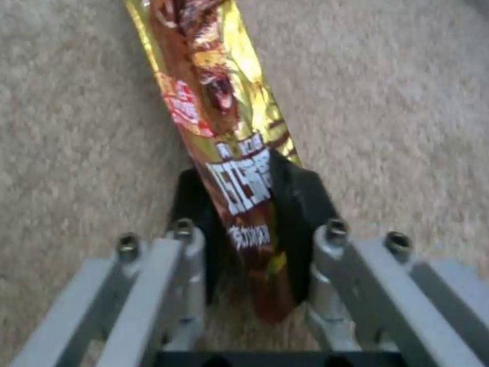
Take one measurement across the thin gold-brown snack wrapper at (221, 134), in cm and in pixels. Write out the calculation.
Real span ≈ 4.1 cm
Edges: (187, 147), (281, 114)
Span in pixels = √((281 - 187)² + (147 - 114)²) = 100 px
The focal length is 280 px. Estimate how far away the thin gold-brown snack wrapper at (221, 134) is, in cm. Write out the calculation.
Distance = focal length · real span / span in pixels = 280 · 4.1 / 100 = 11.5 cm
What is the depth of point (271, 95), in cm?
11.6
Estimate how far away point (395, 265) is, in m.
0.065
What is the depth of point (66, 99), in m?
0.123
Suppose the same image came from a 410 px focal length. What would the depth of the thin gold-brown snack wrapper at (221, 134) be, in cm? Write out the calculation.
Distance = focal length · real span / span in pixels = 410 · 4.1 / 100 = 16.8 cm
